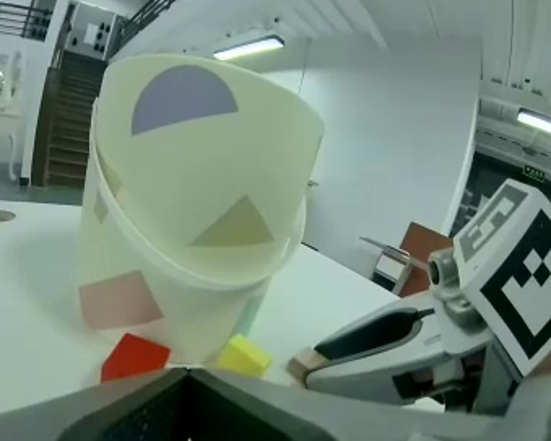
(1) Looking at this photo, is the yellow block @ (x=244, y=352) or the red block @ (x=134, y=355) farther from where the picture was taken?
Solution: The yellow block, it's more distant.
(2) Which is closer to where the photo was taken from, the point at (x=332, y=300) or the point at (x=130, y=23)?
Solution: It looks like the point at (x=332, y=300) is nearer.
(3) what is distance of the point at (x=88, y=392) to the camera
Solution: Roughly 5.2 centimetres from the viewpoint.
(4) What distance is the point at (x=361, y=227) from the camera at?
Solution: The depth is 255.9 centimetres.
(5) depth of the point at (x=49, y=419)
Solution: 3.6 centimetres or so.
